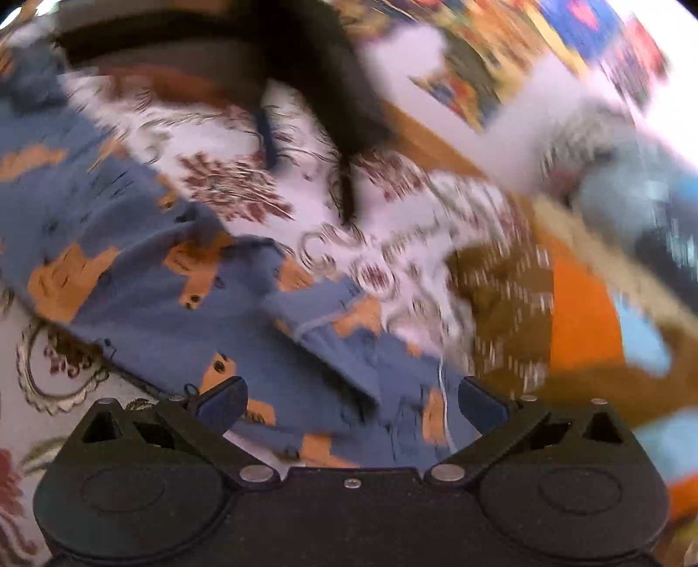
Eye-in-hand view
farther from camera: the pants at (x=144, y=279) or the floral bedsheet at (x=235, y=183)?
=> the floral bedsheet
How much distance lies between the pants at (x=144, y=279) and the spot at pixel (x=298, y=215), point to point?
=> 24.0 centimeters
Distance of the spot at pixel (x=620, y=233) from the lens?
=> 42.9 centimeters
